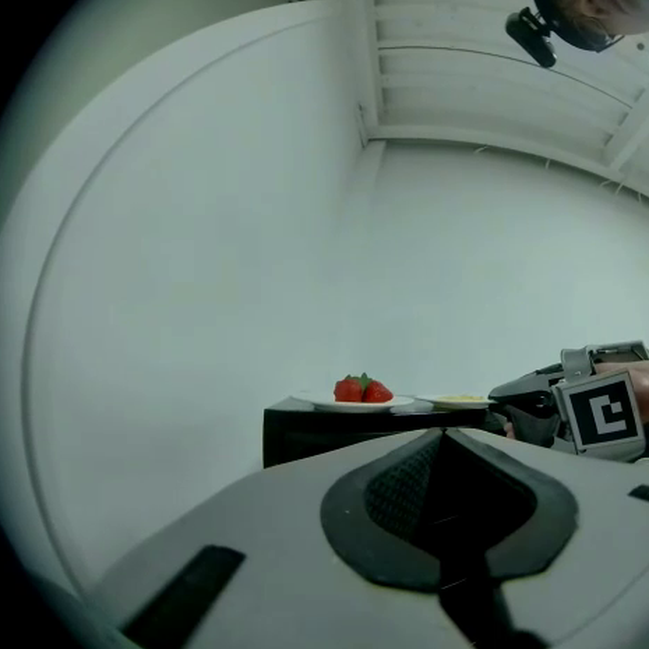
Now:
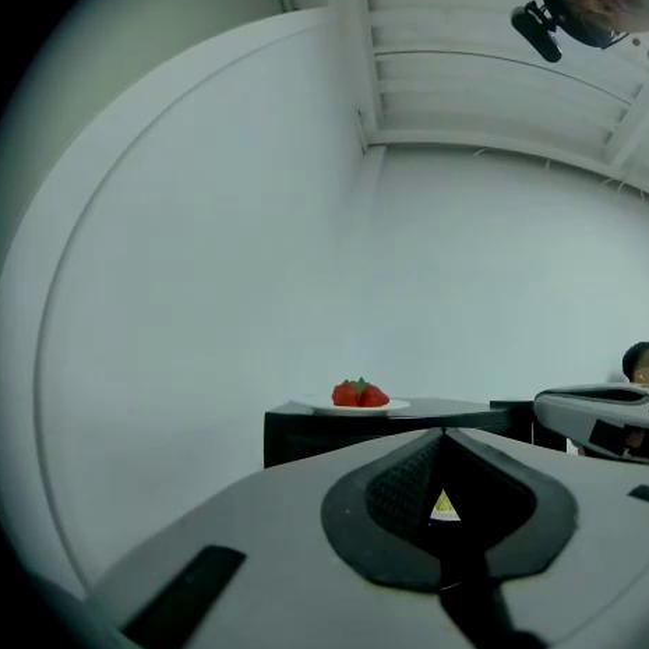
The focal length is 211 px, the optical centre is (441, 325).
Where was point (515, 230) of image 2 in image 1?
[514, 229]
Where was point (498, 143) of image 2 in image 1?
[499, 141]
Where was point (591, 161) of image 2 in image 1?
[590, 162]
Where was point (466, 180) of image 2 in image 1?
[466, 178]
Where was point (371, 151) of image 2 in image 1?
[371, 146]
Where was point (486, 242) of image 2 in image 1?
[485, 240]
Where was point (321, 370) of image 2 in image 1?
[317, 366]
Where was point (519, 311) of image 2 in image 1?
[517, 310]
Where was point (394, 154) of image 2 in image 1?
[394, 149]
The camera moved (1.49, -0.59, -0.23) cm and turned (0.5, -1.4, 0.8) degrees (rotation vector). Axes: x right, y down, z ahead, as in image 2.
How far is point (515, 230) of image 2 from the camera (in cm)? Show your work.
Same point in image 1: (514, 229)
Lens distortion: too large to triangulate
Estimated depth ≈ 115.9 cm
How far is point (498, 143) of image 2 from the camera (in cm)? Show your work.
Same point in image 1: (499, 141)
Lens distortion: too large to triangulate
Estimated depth ≈ 119.0 cm
